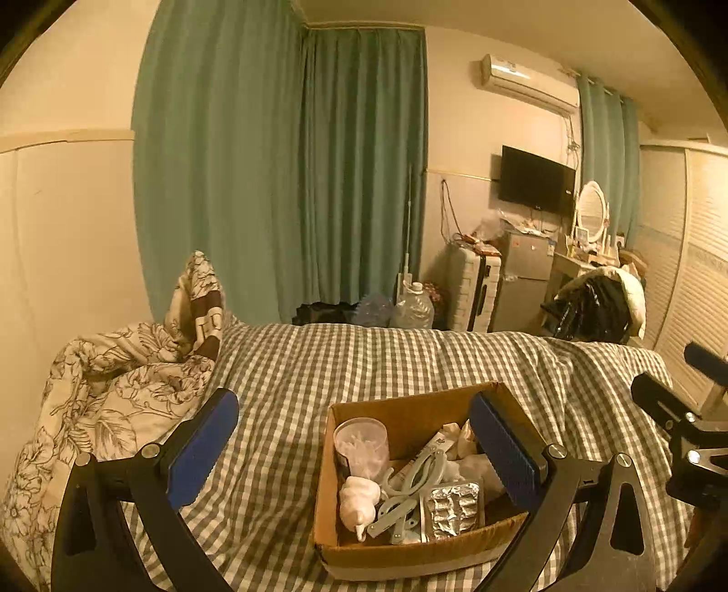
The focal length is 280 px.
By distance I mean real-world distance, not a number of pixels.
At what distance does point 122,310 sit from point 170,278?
0.244 metres

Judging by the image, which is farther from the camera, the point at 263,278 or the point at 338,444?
the point at 263,278

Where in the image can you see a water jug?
(412, 310)

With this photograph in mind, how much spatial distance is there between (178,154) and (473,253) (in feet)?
5.473

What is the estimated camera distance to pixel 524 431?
7.5 cm

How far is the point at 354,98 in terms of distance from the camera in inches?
66.86

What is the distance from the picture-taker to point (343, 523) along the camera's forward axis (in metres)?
0.238

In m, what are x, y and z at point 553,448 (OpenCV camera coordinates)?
(0.063, 0.043, 0.063)

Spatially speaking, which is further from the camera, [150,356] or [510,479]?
[150,356]

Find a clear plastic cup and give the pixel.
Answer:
(362, 444)

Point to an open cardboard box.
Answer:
(410, 553)

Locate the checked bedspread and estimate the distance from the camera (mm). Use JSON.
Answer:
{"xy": [291, 364], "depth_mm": 514}

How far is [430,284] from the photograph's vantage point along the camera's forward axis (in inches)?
80.42

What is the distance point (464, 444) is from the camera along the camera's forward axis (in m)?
0.295

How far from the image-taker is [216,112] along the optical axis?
744 millimetres

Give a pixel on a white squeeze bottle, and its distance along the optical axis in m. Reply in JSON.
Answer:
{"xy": [357, 501], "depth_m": 0.244}

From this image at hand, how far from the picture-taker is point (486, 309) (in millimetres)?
1759

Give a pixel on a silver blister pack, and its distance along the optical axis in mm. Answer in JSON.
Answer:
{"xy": [451, 503], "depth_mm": 223}

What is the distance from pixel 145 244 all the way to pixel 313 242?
1.639m

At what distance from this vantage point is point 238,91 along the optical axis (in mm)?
832

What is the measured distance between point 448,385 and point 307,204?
1.885 m

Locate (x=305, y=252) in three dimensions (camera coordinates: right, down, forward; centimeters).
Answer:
(-37.3, -47.7, 216.5)

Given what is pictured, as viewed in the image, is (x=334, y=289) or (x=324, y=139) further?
(x=334, y=289)
